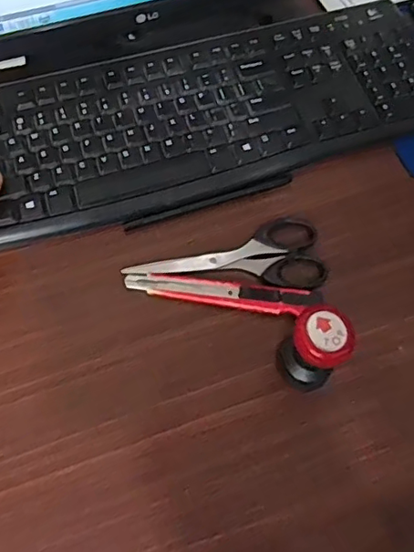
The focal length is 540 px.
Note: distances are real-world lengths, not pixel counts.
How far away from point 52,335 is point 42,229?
0.267ft

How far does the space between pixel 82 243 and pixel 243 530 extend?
0.22 meters

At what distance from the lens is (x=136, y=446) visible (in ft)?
1.28

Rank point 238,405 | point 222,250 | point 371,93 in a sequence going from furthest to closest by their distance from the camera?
point 371,93 > point 222,250 > point 238,405

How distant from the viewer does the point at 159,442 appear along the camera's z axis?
0.39 m

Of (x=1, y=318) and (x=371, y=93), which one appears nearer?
(x=1, y=318)

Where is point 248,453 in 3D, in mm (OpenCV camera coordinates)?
(24, 106, 394)

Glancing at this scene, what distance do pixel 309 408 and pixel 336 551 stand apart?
3.03 inches

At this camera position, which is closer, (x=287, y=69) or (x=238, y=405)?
(x=238, y=405)

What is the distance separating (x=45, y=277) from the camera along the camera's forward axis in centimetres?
42.5

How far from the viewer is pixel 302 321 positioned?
14.07 inches

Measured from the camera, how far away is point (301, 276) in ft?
1.44

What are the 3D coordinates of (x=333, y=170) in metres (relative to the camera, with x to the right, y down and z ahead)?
(0.109, -0.095, 0.476)

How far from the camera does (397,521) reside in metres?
0.39

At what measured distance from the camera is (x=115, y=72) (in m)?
0.47

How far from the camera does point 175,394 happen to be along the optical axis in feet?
1.31

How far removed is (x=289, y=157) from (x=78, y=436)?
270 mm

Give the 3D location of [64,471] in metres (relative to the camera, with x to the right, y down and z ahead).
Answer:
(-0.093, 0.117, 0.380)

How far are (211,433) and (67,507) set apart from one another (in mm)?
99

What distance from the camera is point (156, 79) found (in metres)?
0.47

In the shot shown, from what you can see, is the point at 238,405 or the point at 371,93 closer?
the point at 238,405

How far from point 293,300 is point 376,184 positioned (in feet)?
0.46

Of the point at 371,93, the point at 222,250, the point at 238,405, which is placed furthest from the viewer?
the point at 371,93
